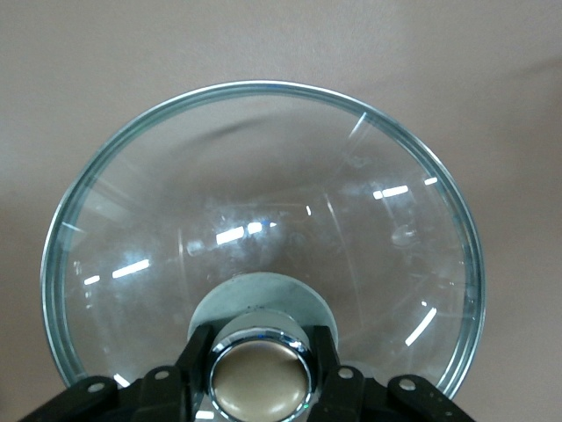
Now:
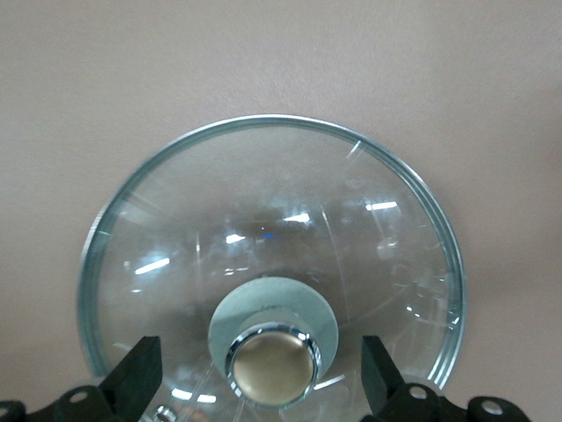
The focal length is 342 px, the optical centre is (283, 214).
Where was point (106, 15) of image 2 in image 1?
[146, 31]
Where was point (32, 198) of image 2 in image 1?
hidden
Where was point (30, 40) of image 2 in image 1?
[89, 55]
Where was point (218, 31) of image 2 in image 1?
[235, 39]
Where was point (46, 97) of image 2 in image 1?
[104, 99]
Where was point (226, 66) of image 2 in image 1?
[243, 68]
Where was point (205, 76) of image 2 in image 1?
[227, 77]
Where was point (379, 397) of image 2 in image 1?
on the gripper
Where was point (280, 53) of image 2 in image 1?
[285, 55]
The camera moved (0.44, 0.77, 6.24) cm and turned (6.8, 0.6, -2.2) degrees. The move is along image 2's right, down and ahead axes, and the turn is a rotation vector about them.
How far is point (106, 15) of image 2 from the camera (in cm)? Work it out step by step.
Same point in image 1: (146, 31)
Lens distortion: small
Without the rotation = (146, 31) rotated by (-6.8, -0.6, 2.2) degrees = (155, 75)
Shift in y = 75 - 15 = 60 px
Pixels from centre = 75 - 214 = -139 px
Depth = (focal length × move down - pixels from centre × move ahead) / shift = (342 × 0.77 - (-139) × 6.24) / 60 = (263.34 - (-867.36)) / 60 = 1130.7 / 60 = 18.8 cm
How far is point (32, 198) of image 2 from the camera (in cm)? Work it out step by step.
Same point in image 1: hidden, so can't triangulate
Depth ≈ 20.1 cm
